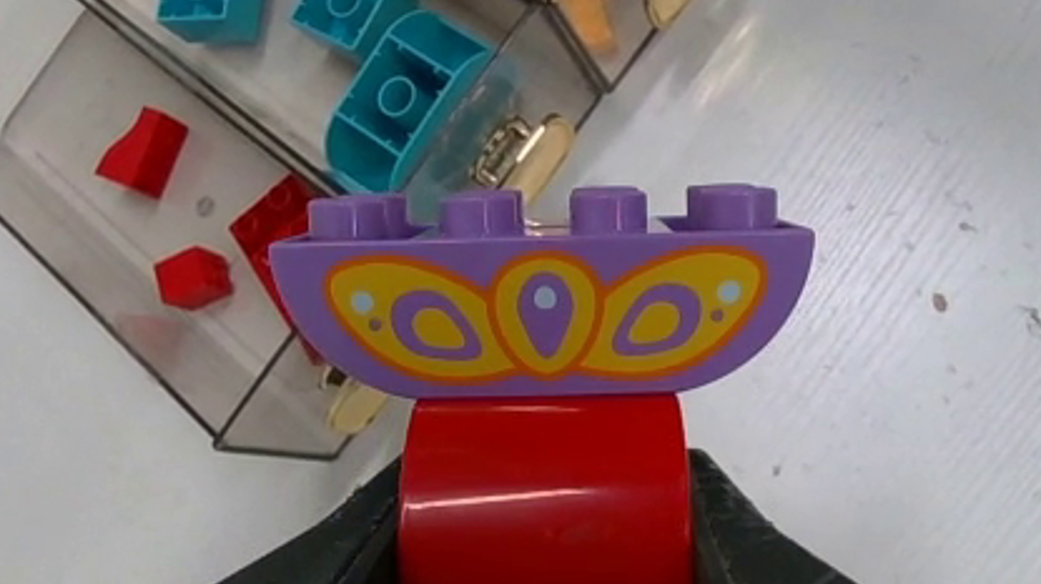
<question>Okay, and how long is the red lego @ (144, 156)?
Options: 0.007 metres | 0.015 metres | 0.030 metres</question>
<answer>0.030 metres</answer>
